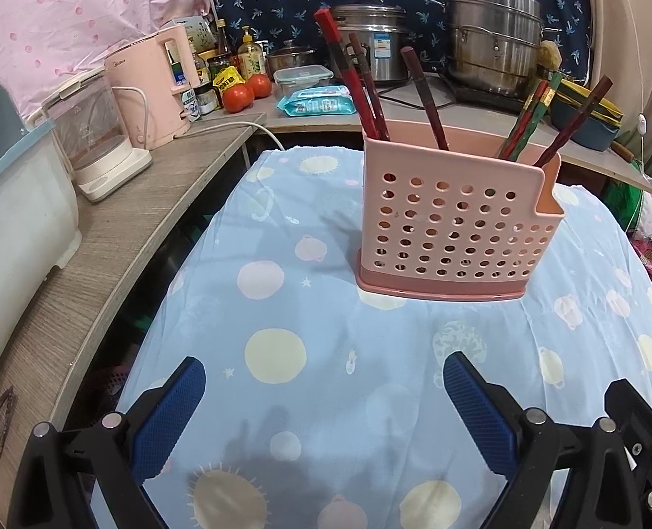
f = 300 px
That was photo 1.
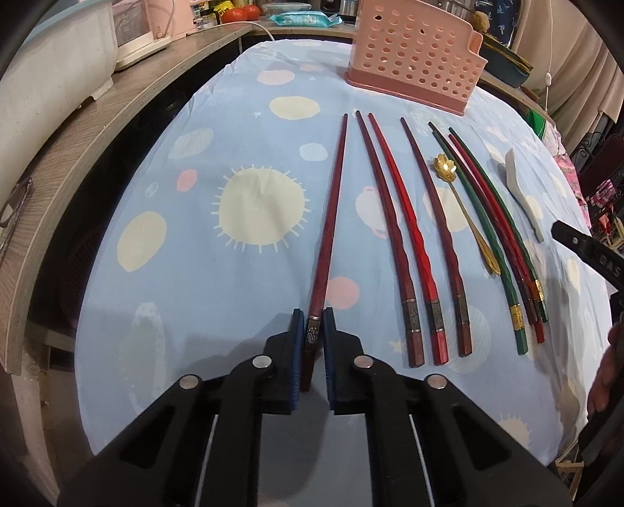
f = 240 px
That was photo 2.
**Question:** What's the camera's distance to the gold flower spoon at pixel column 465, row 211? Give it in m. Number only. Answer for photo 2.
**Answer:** 0.171

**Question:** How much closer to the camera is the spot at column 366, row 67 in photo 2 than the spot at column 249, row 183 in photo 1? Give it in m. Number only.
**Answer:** 0.191

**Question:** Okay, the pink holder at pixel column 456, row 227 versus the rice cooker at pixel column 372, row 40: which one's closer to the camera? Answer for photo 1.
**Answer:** pink holder

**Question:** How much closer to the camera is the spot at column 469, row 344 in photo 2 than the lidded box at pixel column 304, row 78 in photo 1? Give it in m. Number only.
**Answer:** 0.507

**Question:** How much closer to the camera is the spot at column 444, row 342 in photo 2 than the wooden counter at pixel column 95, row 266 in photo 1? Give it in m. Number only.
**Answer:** 0.151

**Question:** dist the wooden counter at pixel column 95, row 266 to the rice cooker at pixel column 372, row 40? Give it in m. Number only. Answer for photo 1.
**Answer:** 0.795

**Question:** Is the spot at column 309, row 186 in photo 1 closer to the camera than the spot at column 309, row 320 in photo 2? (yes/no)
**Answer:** no

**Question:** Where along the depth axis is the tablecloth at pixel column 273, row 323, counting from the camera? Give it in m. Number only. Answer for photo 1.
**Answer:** 0.259

